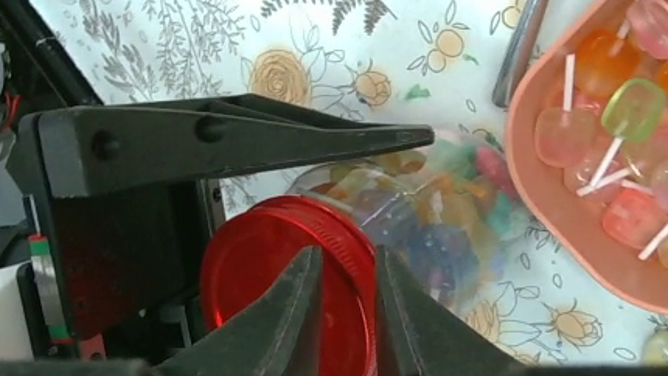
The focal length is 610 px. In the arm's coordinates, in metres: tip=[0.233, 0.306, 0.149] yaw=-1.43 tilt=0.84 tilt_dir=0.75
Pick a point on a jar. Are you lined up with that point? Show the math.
Jar: pixel (437, 202)
Spot straight below the gripper: (503, 179)
Gap right in the picture ~ -0.008 m
Gap up in the picture ~ -0.001 m
Picture right, in the arm's axes = (cos(yaw), sin(yaw)) = (cos(-1.43), sin(-1.43)) = (0.140, -0.990)
Picture up, in the arm's axes = (-sin(yaw), cos(yaw)) = (0.990, 0.140)
Move = gap right * picture right + gap up * picture up = -0.008 * (0.140, -0.990) + (-0.001) * (0.990, 0.140) = (-0.002, 0.008) m
New position = tip + move = (0.233, 0.306) + (-0.002, 0.008) = (0.231, 0.314) m
Length of the move = sqrt((-0.002)**2 + 0.008**2) = 0.008 m
Lined up (within 0.02 m)? 0.008 < 0.02, so yes
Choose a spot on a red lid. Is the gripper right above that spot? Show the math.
Red lid: pixel (253, 246)
Spot straight below the gripper: (503, 179)
Gap right in the picture ~ -0.036 m
Gap up in the picture ~ -0.004 m
Picture right, in the arm's axes = (cos(yaw), sin(yaw)) = (cos(-1.43), sin(-1.43)) = (0.140, -0.990)
Picture up, in the arm's axes = (-sin(yaw), cos(yaw)) = (0.990, 0.140)
Move = gap right * picture right + gap up * picture up = -0.036 * (0.140, -0.990) + (-0.004) * (0.990, 0.140) = (-0.009, 0.035) m
New position = tip + move = (0.233, 0.306) + (-0.009, 0.035) = (0.224, 0.341) m
Length of the move = sqrt((-0.009)**2 + 0.035**2) = 0.036 m
Lined up (within 0.02 m)? 0.036 >= 0.02, so no
